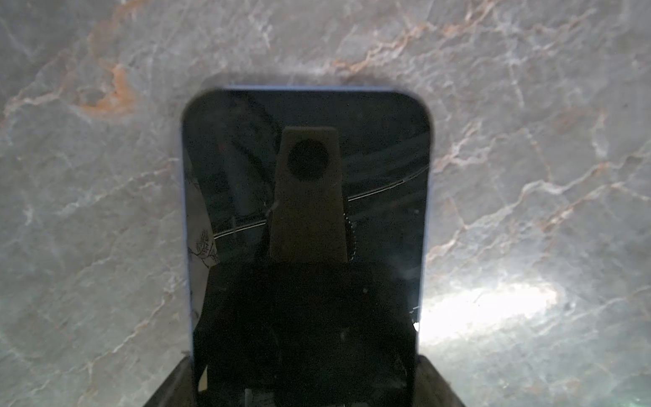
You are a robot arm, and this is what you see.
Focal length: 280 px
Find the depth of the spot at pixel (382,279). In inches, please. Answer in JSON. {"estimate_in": 3.5}
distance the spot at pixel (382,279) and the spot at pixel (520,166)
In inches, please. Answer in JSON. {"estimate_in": 2.1}
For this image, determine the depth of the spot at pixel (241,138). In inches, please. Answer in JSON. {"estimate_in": 3.1}
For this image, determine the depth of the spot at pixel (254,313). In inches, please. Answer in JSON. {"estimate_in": 3.3}
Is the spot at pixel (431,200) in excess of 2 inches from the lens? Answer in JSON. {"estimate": true}
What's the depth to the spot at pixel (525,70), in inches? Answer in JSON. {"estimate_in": 3.4}
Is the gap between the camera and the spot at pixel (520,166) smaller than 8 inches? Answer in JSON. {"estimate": true}
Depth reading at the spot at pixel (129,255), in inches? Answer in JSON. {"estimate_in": 3.5}
